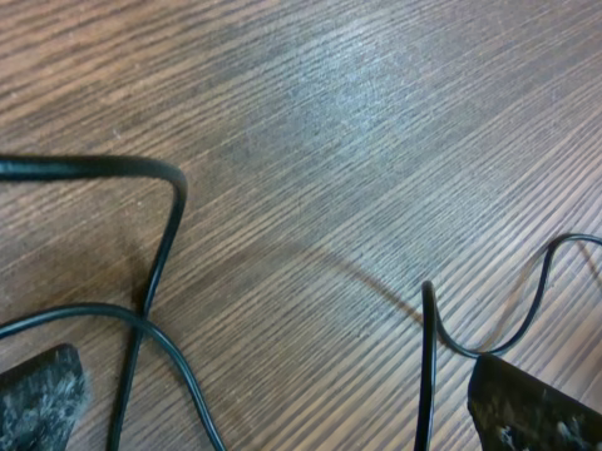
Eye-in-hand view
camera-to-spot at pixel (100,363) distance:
0.117 meters
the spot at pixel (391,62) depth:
0.164 meters
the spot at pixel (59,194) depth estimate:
0.109 meters
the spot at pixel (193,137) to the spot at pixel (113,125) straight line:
0.024 meters
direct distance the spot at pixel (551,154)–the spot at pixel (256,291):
0.179 meters
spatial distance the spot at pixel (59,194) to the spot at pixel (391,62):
0.130 meters
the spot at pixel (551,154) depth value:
0.221 meters
